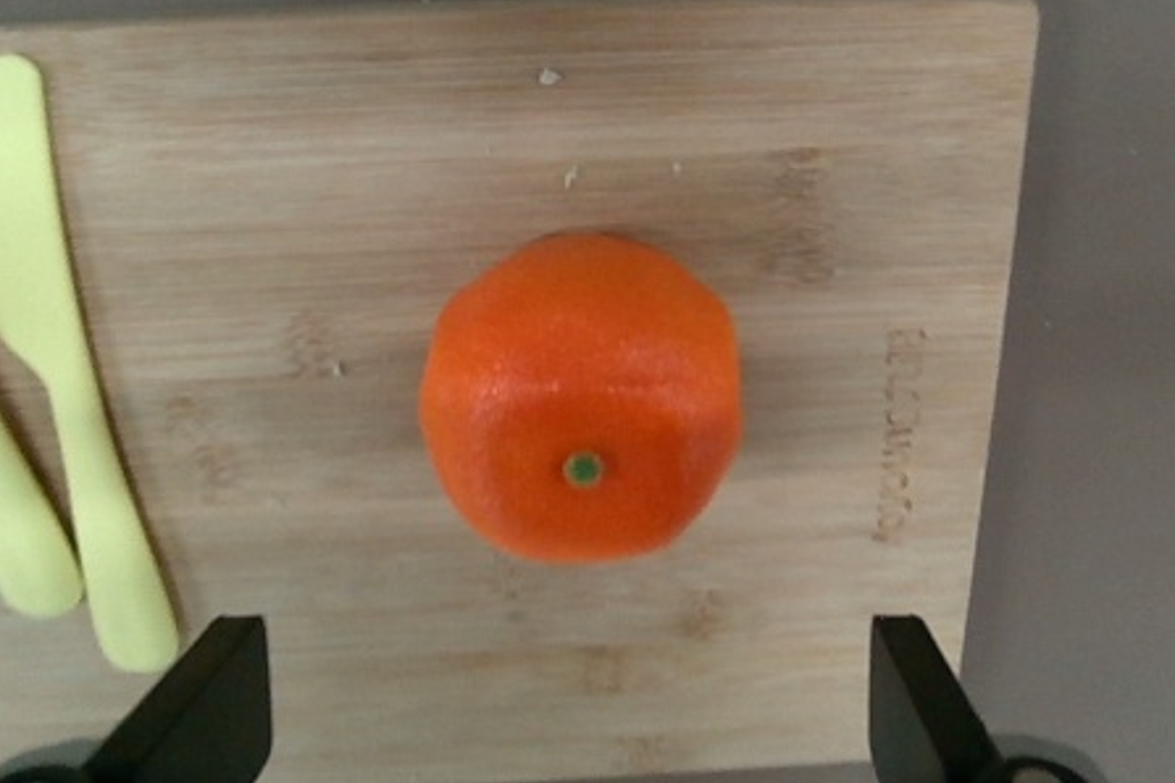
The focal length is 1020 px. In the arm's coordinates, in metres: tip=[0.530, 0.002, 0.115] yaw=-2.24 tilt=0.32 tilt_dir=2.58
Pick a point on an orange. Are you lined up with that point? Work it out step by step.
Orange: at (579, 400)
Going straight down, the gripper lands at: (576, 463)
Gap right in the picture ≈ 0.001 m
Gap up in the picture ≈ 0.013 m
Picture right, in the arm's axes = (cos(yaw), sin(yaw)) = (cos(-2.24), sin(-2.24)) = (-0.620, -0.784)
Picture up, in the arm's axes = (-sin(yaw), cos(yaw)) = (0.784, -0.620)
Move = gap right × picture right + gap up × picture up = 0.001 × (-0.620, -0.784) + 0.013 × (0.784, -0.620) = (0.010, -0.009) m
New position = tip + move = (0.530, 0.002) + (0.010, -0.009) = (0.540, -0.007) m
Distance to move = √(0.010² + (-0.009)²) = 0.013 m
Lined up (within 0.02 m)? 0.013 < 0.02, so yes
